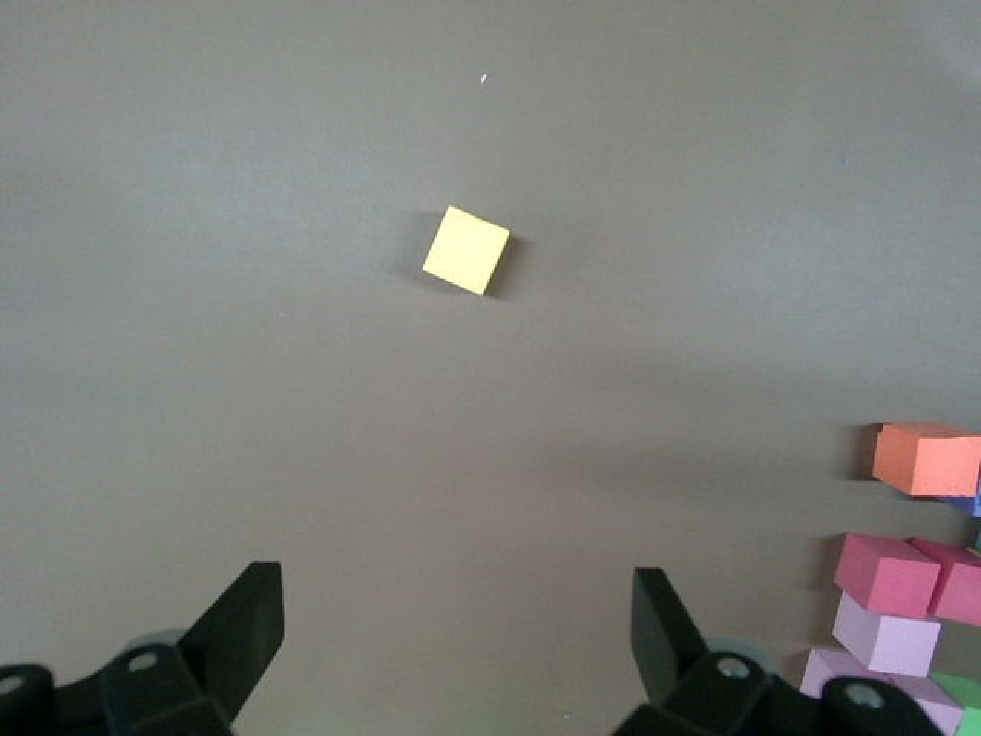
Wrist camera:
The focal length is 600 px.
Input: When shrinking the frame from the left edge only, which survives the crop longest, the yellow block at pixel (468, 246) or the purple block at pixel (825, 666)?
Output: The purple block
Input: Reading the objects left to right like words in a sentence, does the pink block at pixel (883, 574) come before or after the yellow block at pixel (468, 246)?
Output: After
